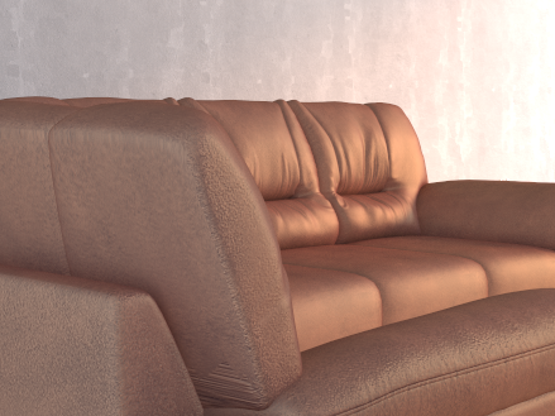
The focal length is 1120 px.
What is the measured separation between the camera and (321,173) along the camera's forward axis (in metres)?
4.12

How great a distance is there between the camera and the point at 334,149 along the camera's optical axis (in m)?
4.19

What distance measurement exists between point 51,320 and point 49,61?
324 cm

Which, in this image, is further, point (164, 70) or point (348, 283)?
point (164, 70)

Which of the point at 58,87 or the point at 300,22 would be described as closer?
the point at 58,87

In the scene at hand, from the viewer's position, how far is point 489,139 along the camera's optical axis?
6911 millimetres

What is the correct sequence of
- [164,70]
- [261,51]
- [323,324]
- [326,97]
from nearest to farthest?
[323,324], [164,70], [261,51], [326,97]

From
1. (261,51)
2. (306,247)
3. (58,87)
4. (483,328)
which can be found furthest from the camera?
(261,51)

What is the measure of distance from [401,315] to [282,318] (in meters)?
2.03

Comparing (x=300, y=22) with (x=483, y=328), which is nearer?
(x=483, y=328)

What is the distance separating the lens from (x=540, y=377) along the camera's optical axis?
1652 mm

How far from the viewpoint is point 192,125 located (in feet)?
3.96

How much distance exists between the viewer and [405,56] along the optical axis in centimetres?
622

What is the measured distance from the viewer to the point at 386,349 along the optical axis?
143 cm

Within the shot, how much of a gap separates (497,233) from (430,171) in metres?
2.25

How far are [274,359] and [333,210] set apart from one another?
2.75 meters

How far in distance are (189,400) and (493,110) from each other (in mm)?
5810

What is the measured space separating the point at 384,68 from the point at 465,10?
34.4 inches

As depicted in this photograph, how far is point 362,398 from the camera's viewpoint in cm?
135

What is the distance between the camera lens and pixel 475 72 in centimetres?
676

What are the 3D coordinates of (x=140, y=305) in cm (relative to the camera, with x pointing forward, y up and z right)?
(129, -11, -16)

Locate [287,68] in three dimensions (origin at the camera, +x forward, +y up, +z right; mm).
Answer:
(5500, 685, 50)

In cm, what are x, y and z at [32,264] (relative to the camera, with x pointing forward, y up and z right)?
(148, -8, -33)
